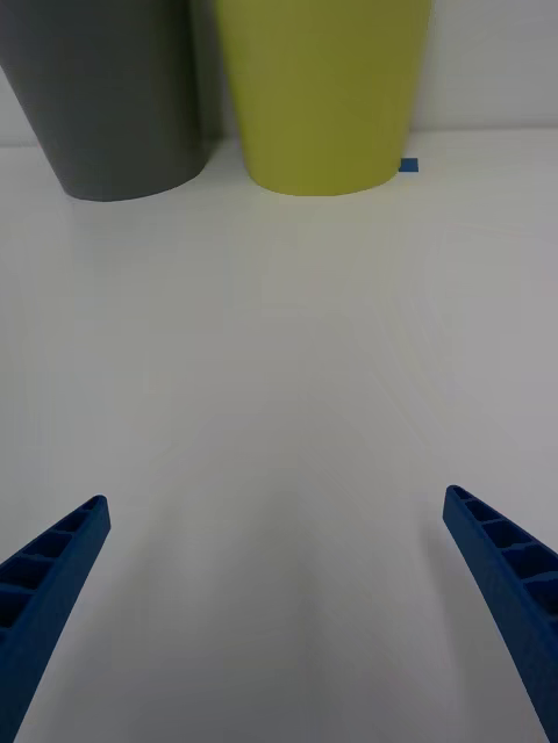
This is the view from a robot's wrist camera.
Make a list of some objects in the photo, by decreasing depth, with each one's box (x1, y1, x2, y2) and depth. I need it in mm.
1. dark gray cup: [0, 0, 205, 201], 378 mm
2. yellow cup: [216, 0, 431, 195], 352 mm

